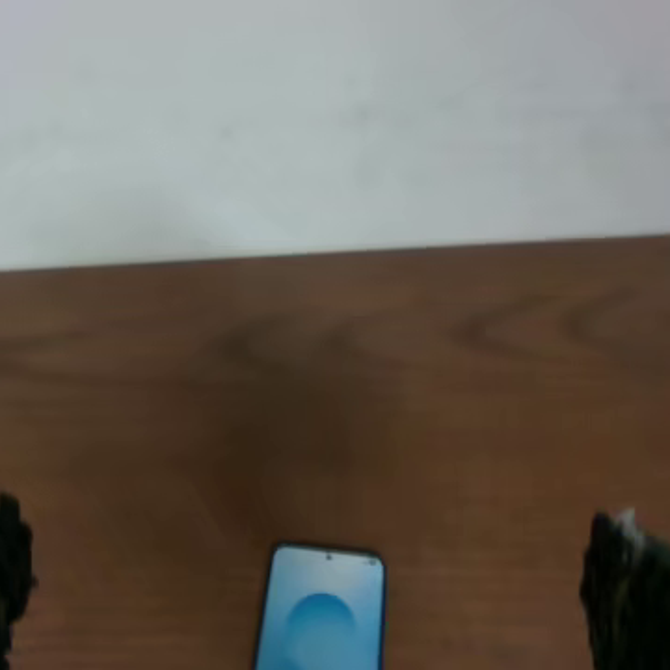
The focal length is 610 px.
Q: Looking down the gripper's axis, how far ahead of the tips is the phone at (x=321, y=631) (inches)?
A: 7.1in
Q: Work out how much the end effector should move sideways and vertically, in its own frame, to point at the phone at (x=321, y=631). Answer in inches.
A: right 0.2in, then down 9.9in
